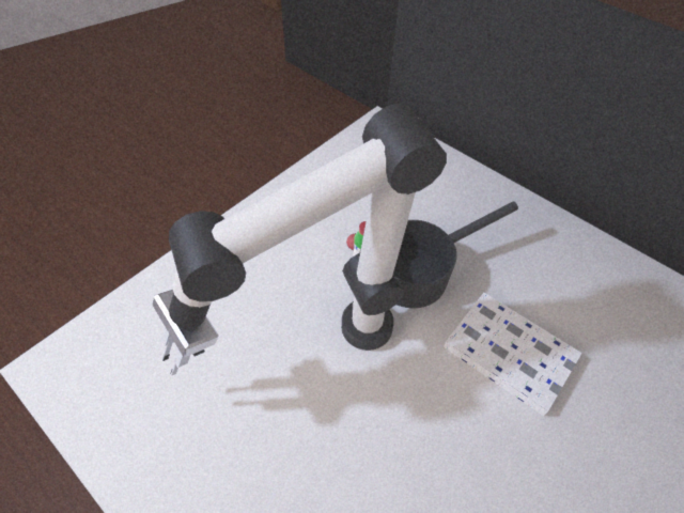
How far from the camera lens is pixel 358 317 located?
949mm

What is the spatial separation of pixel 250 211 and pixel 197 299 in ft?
0.437

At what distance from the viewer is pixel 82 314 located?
1.031m

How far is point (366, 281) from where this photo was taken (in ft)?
2.776

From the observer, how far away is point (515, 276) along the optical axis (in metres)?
1.112

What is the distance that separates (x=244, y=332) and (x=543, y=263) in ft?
2.243

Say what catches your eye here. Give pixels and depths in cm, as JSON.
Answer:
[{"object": "pot", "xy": [433, 257], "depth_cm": 113.5}, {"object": "book", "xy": [513, 353], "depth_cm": 96.9}]

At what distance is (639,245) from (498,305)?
0.469 metres

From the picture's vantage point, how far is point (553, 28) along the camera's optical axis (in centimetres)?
105.8

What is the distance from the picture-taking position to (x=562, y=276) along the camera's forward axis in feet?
3.657

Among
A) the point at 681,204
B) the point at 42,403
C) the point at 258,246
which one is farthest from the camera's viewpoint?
the point at 681,204

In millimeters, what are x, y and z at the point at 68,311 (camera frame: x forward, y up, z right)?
(2082, -230, -1142)

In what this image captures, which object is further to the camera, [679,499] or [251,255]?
[679,499]

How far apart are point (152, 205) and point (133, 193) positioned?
0.137 m

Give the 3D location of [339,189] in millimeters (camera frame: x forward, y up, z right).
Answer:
(625, 84, -3)

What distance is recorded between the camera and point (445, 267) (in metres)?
1.105

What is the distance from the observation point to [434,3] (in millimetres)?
1216

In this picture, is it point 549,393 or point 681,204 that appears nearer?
point 549,393
